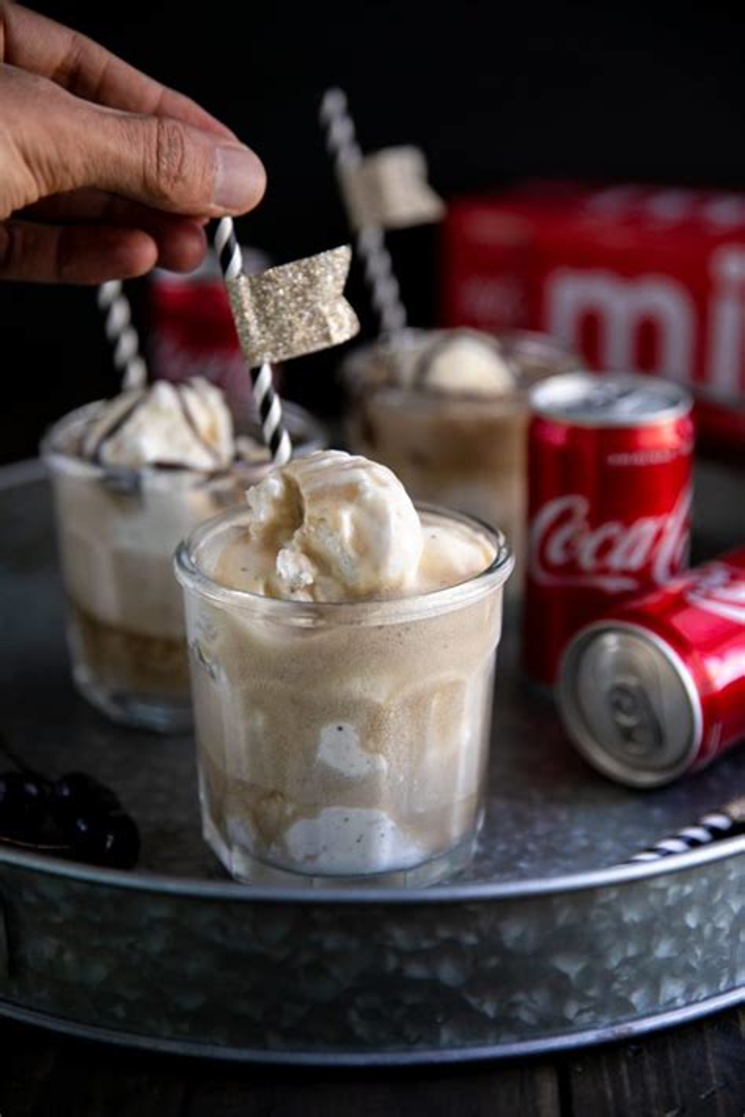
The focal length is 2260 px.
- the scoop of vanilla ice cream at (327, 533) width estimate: 52 mm
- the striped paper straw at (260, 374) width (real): 6 mm
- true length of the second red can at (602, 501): 107 mm
